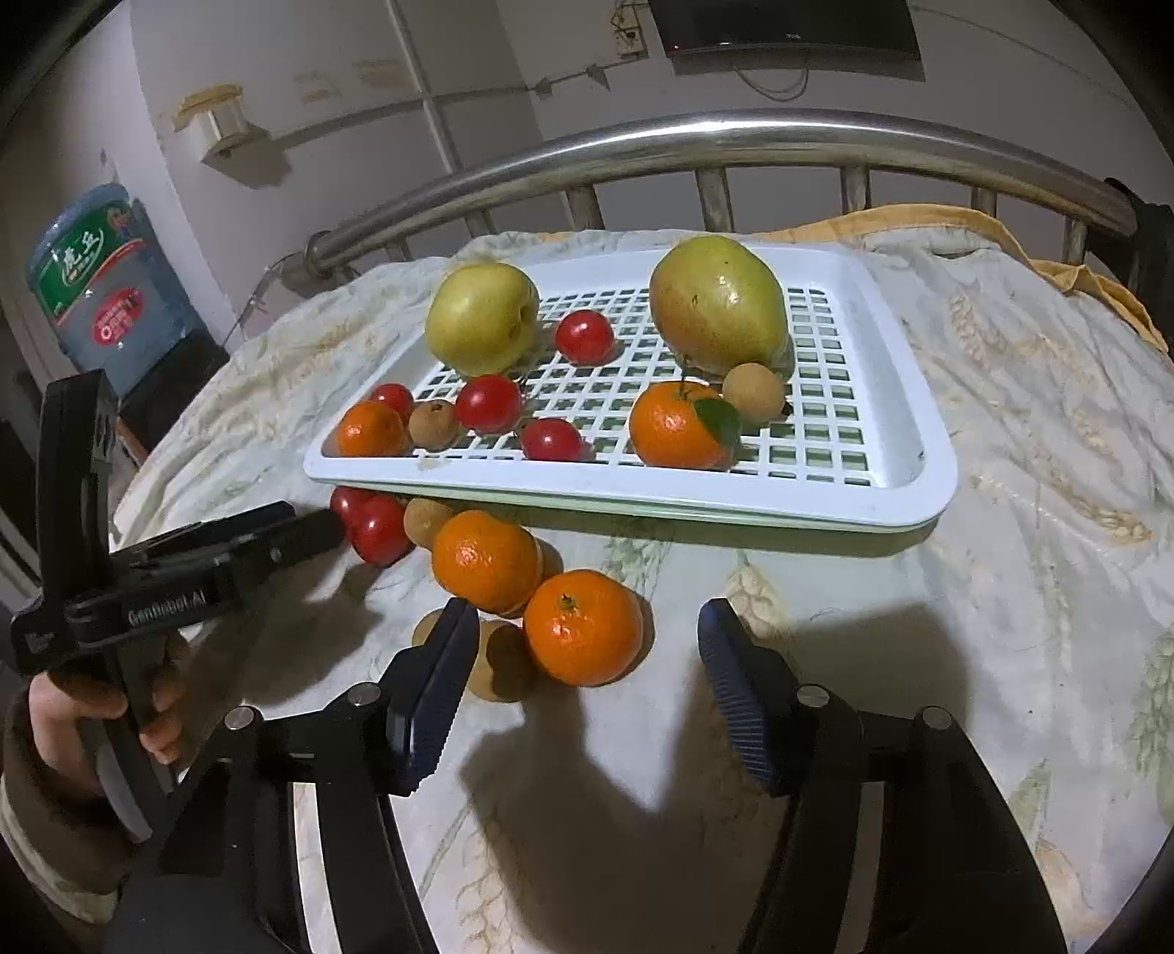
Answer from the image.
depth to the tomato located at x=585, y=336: 24.0 centimetres
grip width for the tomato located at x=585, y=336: 3.3 centimetres
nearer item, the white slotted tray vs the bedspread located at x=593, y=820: the bedspread
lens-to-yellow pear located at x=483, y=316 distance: 23.0 centimetres
